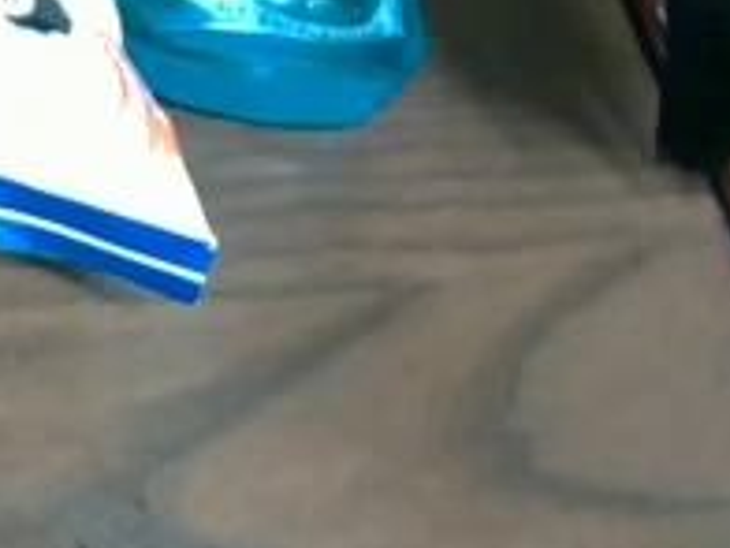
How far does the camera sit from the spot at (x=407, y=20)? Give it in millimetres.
Looks like 295 millimetres.

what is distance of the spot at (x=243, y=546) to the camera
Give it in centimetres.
About 24.7 centimetres from the camera.

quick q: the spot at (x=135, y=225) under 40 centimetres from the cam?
Yep.

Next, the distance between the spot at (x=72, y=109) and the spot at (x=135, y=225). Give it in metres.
~0.026 metres

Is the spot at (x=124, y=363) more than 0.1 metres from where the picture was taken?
Yep.

